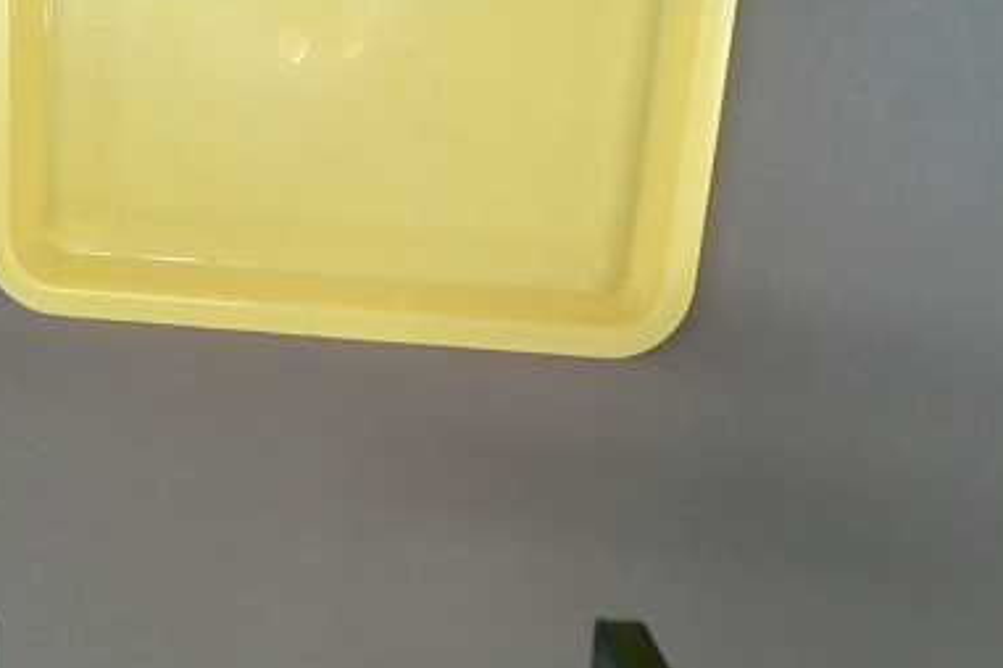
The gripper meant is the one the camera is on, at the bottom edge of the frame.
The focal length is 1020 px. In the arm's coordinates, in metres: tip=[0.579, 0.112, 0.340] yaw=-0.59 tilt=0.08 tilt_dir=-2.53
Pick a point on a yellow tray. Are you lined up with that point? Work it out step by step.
Yellow tray: pixel (348, 32)
Spot straight below the gripper: (360, 264)
Error right in the image ~ -0.004 m
Error up in the image ~ 0.110 m
Image right, in the arm's axes = (cos(yaw), sin(yaw)) = (cos(-0.59), sin(-0.59)) = (0.831, -0.556)
Image up, in the arm's axes = (-sin(yaw), cos(yaw)) = (0.556, 0.831)
Move = error right * image right + error up * image up = -0.004 * (0.831, -0.556) + 0.110 * (0.556, 0.831) = (0.058, 0.094) m
New position = tip + move = (0.579, 0.112) + (0.058, 0.094) = (0.637, 0.206) m
Length of the move = sqrt(0.058**2 + 0.094**2) = 0.110 m
Lined up (within 0.02 m)? 0.110 >= 0.02, so no
